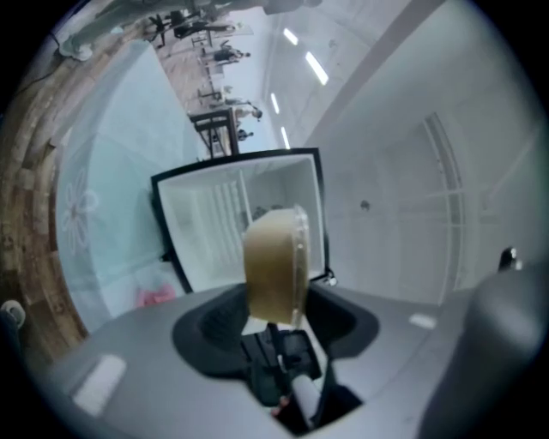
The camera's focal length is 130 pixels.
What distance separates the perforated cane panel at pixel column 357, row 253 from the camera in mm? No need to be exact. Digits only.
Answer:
perforated cane panel not visible
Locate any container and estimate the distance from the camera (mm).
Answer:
column 275, row 264, 99 millimeters
